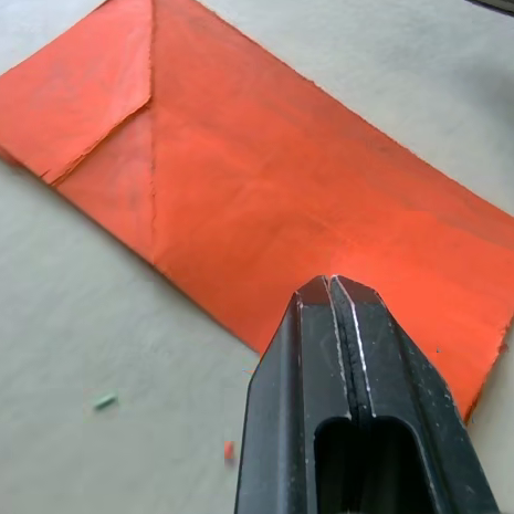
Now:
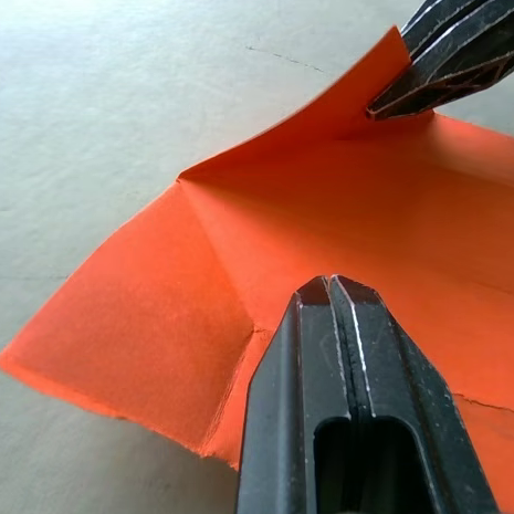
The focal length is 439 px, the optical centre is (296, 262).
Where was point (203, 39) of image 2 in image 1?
out of view
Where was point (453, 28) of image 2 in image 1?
out of view
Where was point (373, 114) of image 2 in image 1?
moved
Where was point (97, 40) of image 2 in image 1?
out of view
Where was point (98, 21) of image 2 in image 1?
out of view
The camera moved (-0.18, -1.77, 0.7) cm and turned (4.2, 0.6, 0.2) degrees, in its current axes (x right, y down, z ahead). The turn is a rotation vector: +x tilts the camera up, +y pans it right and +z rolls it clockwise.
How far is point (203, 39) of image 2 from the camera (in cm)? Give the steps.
Same point in image 1: out of view, so can't triangulate
Depth by eye ≈ 17.0 cm
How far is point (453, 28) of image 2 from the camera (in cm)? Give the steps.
Same point in image 1: out of view, so can't triangulate
Depth by eye ≈ 11.8 cm
